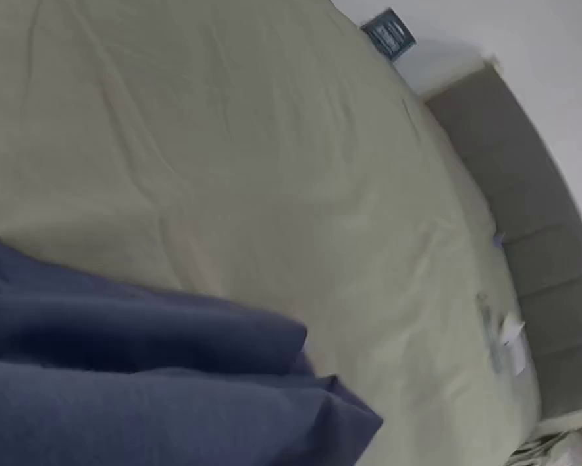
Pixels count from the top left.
<question>Depth estimate for the surface at (193, 207), please. Measure in centimeters.</question>
<answer>13.5 cm.</answer>
<question>What is the depth value of the surface at (103, 174), in centimeters?</question>
<answer>11.0 cm.</answer>
<question>Work out how far the surface at (103, 174) is from the surface at (193, 207). Measure in centimeters.</question>
<answer>3.5 cm.</answer>
